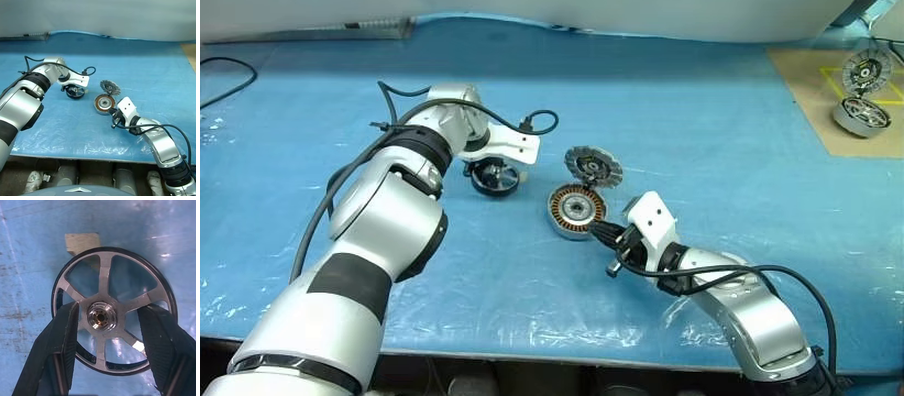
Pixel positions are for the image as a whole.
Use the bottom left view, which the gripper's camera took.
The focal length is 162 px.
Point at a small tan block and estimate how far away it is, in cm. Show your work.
Position in the image: (81, 242)
Endpoints: (66, 244), (100, 243)
Apparent size = sqrt((100 - 66)^2 + (244 - 243)^2) = 34 px
Actual size: about 2.5 cm
Distance from the camera = focal length * actual size / apparent size = 162 * 2.5 / 34 = 11.9 cm
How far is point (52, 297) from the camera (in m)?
0.131
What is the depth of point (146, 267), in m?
0.103
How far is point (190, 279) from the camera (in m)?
0.106
